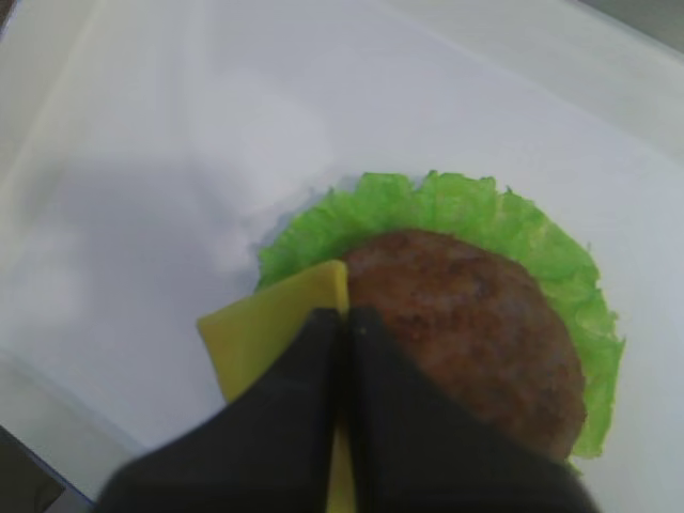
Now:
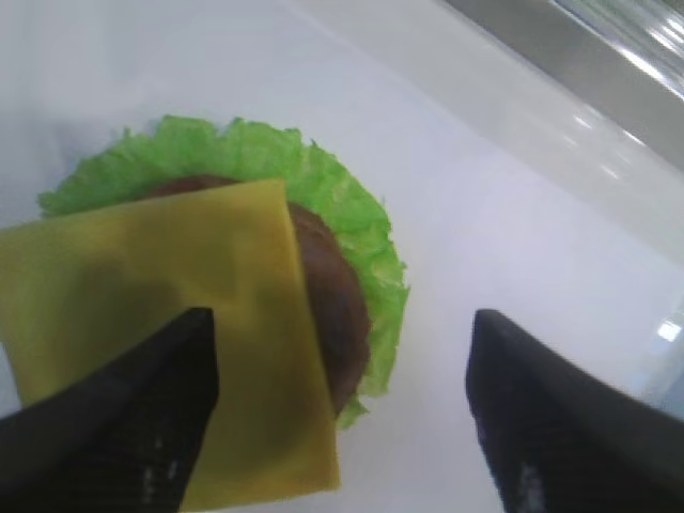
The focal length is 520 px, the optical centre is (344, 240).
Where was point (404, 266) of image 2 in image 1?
[615, 317]
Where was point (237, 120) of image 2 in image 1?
[431, 172]
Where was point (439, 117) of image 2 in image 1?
[643, 152]
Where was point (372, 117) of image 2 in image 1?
[565, 157]
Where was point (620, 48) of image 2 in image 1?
out of view
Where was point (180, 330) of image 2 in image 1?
on the gripper
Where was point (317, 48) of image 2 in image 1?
[504, 94]
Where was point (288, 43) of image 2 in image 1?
[473, 92]
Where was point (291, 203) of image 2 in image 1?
[494, 253]
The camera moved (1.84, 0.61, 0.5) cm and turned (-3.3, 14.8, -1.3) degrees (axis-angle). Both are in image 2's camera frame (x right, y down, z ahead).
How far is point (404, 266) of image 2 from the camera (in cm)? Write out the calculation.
Same point in image 1: (615, 317)
Lens distortion: small
With the camera's turn undone = (615, 317) rotated by (3.3, -14.8, 1.3) degrees = (459, 285)
Shift in x = 459 − 404 = 55 px
Pixels from centre = 459 − 344 = 115 px
Depth = (focal length × move right − pixels from centre × move ahead) / shift = (520 × 1.84 − 115 × 0.5) / 55 = (956.8 − 57.5) / 55 = 899.3 / 55 = 16.4 cm
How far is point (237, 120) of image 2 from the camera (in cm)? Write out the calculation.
Same point in image 1: (431, 172)
Lens distortion: small
With the camera's turn undone = (431, 172) rotated by (3.3, -14.8, 1.3) degrees = (298, 142)
Shift in x = 298 − 237 = 61 px
Pixels from centre = 298 − 344 = -46 px
Depth = (focal length × move right − pixels from centre × move ahead) / shift = (520 × 1.84 − (-46) × 0.5) / 61 = (956.8 − (-23)) / 61 = 979.8 / 61 = 16.1 cm
